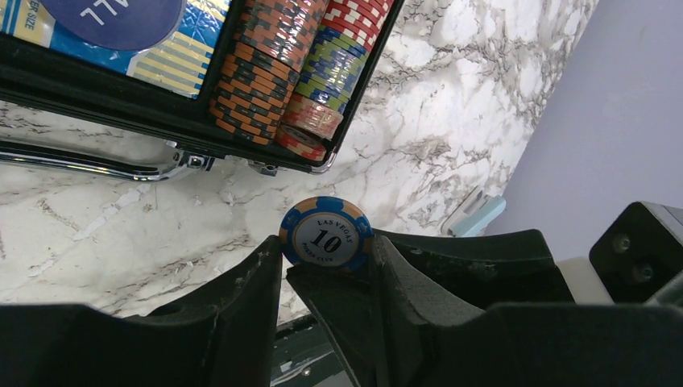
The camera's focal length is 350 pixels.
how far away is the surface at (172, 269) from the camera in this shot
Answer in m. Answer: 0.241
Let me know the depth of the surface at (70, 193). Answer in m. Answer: 0.177
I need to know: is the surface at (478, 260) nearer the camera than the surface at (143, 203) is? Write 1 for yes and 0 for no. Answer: 1
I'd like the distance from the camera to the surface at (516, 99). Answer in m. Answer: 0.519
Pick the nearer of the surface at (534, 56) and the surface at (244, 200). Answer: surface at (244, 200)
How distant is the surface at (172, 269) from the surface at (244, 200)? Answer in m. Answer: 0.068
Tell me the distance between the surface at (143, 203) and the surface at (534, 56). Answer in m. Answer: 0.528
